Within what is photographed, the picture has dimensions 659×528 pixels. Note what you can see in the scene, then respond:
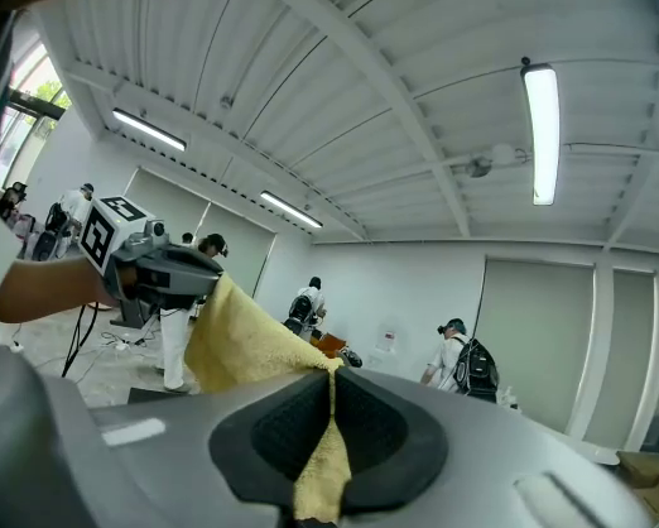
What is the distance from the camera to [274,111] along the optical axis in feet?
5.476

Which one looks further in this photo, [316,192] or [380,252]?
[380,252]

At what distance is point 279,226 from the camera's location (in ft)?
16.204

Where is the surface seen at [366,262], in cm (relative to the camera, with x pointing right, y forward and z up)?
(77.8, 396.1, 4.2)

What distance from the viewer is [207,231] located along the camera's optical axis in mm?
3996

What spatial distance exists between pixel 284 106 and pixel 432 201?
82.45 inches

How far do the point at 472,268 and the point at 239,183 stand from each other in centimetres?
447.9

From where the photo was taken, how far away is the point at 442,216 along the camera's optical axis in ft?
8.420

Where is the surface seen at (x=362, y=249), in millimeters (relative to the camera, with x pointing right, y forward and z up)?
(734, 4170, 322)

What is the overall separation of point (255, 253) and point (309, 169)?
293.9 cm

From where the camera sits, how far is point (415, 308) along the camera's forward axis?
2.887 metres

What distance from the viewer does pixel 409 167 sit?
1.863 metres

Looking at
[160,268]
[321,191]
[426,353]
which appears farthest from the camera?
[321,191]

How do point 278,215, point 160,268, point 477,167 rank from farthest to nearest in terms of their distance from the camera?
point 278,215, point 477,167, point 160,268

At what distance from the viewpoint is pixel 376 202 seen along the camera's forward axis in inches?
113.00

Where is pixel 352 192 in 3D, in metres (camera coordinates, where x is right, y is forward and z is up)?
(0.351, 2.802, 1.082)

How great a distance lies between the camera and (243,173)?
3.122 meters

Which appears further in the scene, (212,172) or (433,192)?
(212,172)

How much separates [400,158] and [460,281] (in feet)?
6.433

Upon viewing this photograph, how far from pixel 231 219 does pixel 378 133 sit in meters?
3.914

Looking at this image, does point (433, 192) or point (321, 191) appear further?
point (321, 191)

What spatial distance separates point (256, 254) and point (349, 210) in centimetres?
273.2

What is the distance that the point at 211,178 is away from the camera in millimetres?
3620
